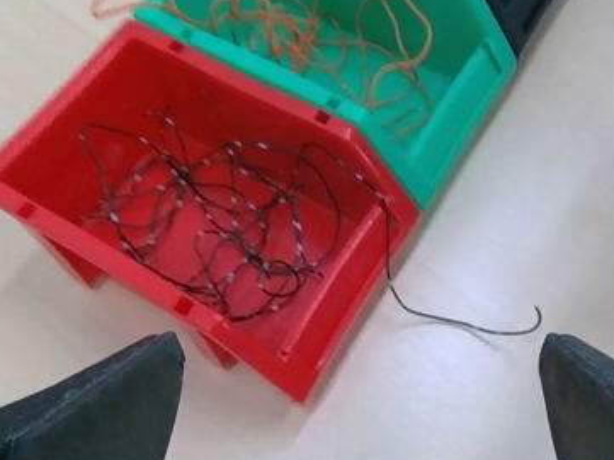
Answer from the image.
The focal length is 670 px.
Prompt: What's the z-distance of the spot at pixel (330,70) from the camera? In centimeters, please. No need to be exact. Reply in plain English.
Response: In this image, the depth of the spot at pixel (330,70) is roughly 43 cm.

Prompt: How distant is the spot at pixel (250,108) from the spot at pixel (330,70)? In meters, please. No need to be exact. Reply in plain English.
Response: Between the spot at pixel (330,70) and the spot at pixel (250,108), the distance is 0.10 m.

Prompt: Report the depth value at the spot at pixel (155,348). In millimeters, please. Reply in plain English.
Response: From the lens, the spot at pixel (155,348) is about 139 mm away.

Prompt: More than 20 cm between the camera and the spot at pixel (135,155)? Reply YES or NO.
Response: YES

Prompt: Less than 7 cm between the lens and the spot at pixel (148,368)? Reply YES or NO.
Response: NO

